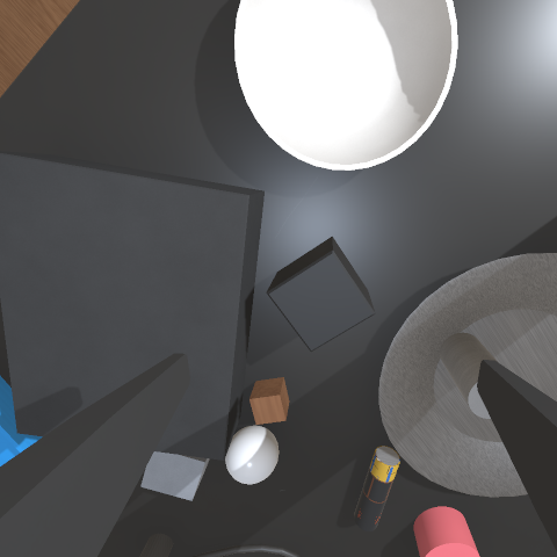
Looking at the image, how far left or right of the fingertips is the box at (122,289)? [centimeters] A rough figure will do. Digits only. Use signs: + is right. -12
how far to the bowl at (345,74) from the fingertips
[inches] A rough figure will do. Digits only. 7
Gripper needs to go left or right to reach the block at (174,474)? left
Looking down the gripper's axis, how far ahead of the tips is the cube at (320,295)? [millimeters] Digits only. 76
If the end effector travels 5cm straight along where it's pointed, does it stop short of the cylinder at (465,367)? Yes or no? yes
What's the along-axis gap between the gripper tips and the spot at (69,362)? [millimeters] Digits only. 73
